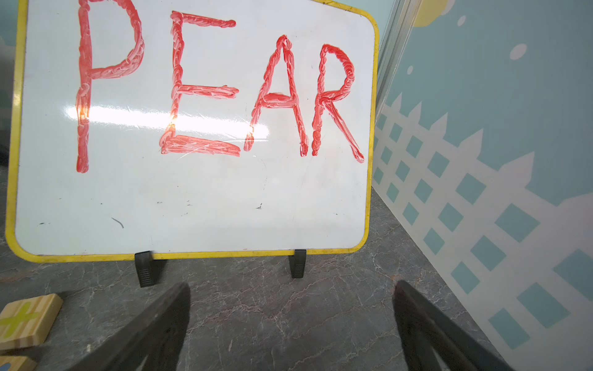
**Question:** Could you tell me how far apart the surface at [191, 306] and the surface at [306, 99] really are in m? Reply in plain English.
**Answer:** Taking depth into account, the surface at [191, 306] and the surface at [306, 99] are 0.238m apart.

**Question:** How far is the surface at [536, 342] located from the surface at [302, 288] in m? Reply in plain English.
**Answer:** As the crow flies, the surface at [536, 342] to the surface at [302, 288] is 0.242m.

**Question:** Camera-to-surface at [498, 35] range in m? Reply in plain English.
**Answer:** Relative to the camera, the surface at [498, 35] sits at a depth of 0.243m.

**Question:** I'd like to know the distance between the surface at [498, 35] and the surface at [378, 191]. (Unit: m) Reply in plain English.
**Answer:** The estimated distance from the surface at [378, 191] to the surface at [498, 35] is 0.300m.

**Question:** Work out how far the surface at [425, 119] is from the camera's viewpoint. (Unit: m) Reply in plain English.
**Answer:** The surface at [425, 119] is at a depth of 0.346m.

